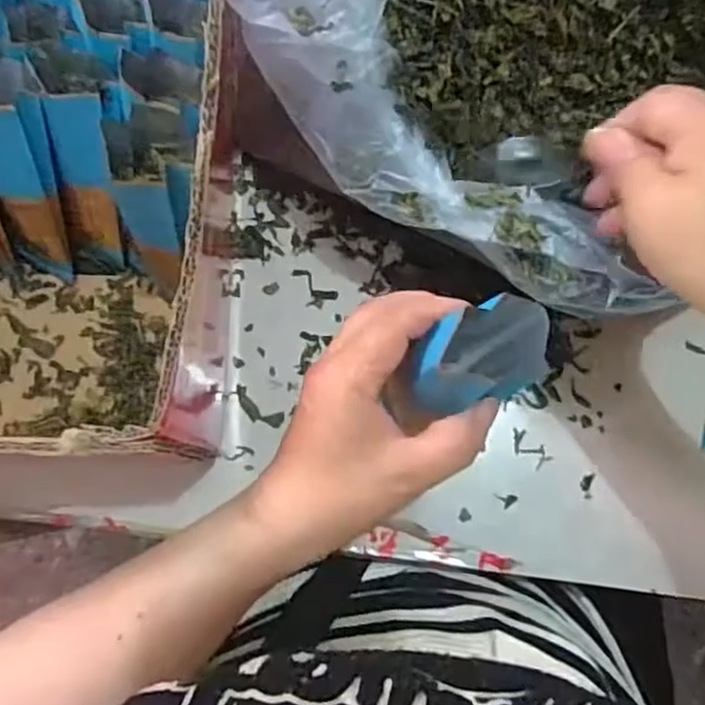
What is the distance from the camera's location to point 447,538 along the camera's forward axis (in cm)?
40.3

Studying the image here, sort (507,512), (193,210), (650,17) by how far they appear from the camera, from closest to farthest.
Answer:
(193,210) < (650,17) < (507,512)

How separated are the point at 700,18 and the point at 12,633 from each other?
1.422 ft

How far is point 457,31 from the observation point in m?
0.342

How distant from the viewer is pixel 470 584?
429 mm

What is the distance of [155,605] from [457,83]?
0.943 ft

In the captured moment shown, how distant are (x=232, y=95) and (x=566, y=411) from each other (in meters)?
0.294

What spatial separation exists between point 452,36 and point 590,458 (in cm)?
25.2

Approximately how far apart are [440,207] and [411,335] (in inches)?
3.08

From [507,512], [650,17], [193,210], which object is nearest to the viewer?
[193,210]

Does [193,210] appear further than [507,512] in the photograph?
No

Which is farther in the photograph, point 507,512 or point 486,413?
point 507,512

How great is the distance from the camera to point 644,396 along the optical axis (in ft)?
1.371

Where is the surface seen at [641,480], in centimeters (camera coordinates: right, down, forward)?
(17.2, 7.3, 41.3)

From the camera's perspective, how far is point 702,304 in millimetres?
265

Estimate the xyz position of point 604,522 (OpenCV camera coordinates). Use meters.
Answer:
(0.146, 0.096, 0.405)

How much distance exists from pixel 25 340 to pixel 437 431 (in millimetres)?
260

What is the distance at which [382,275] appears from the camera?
43.2 centimetres

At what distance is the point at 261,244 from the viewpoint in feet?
1.446

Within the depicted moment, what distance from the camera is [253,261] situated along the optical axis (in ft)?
1.439

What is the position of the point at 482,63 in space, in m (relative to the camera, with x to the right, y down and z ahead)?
(0.069, -0.156, 0.358)

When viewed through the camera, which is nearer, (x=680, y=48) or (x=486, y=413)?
(x=486, y=413)

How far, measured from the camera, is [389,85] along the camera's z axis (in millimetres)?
339
